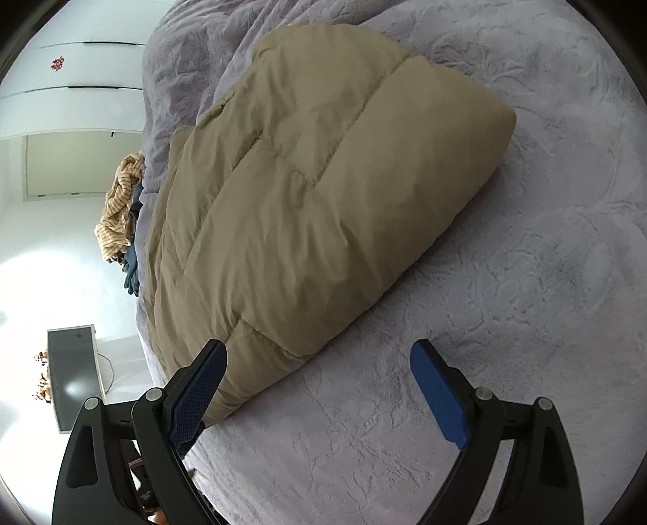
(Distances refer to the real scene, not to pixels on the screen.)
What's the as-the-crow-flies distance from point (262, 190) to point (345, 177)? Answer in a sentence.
As the crow flies, point (262, 190) to point (345, 177) is 4.8 cm.
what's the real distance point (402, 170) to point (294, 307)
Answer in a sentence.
Between point (402, 170) and point (294, 307), the distance is 8.2 cm.
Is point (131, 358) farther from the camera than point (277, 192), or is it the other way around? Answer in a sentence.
In terms of distance to the camera, between point (131, 358) and point (277, 192) the larger belongs to point (131, 358).
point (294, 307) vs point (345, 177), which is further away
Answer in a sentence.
Of point (294, 307) and point (345, 177), the one farther from the camera is point (294, 307).
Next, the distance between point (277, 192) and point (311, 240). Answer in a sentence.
The Euclidean distance from point (277, 192) to point (311, 240) measures 3.4 cm.
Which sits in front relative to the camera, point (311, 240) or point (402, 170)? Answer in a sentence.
Comparing how far point (311, 240) and point (402, 170) are from the camera, the nearer is point (402, 170).
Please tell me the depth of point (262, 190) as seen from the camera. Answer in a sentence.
The scene depth at point (262, 190) is 12.7 cm.
